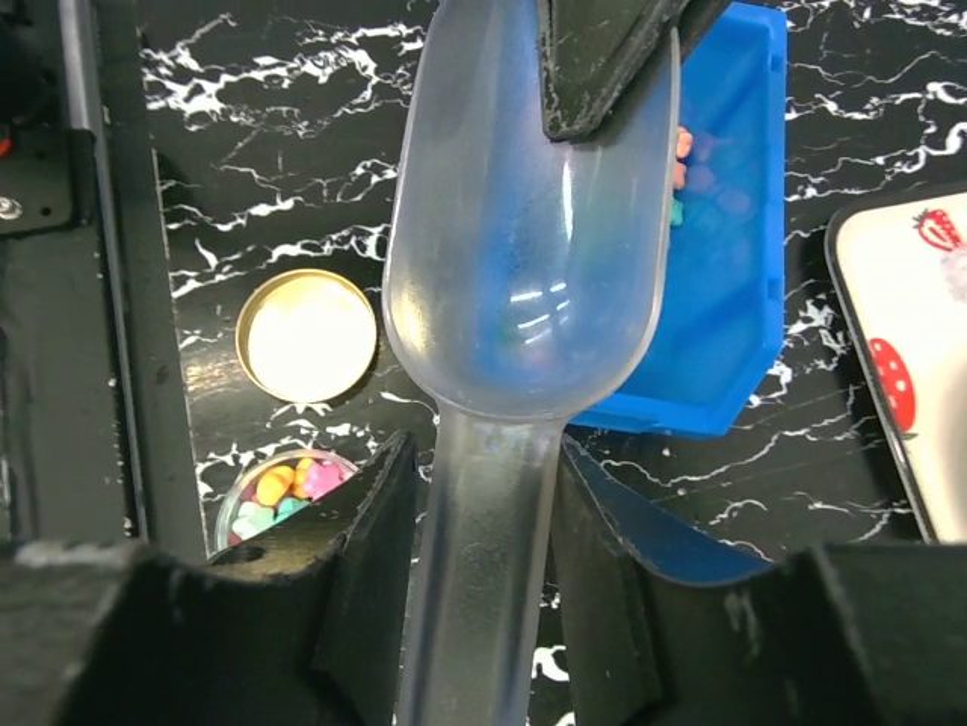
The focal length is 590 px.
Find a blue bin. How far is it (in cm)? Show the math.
Position in the image: (716, 344)
Edges: (662, 431), (786, 31)
Size in pixels = sqrt((786 - 662)**2 + (431 - 31)**2) = 419 px
Actual size ~ 23.7 cm
Distance = focal length * actual size / size in pixels = 590 * 23.7 / 419 = 33.4 cm
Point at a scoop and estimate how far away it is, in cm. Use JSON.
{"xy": [529, 241], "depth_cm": 14.0}
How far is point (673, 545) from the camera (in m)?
0.080
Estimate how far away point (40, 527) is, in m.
0.335
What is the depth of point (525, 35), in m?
0.140
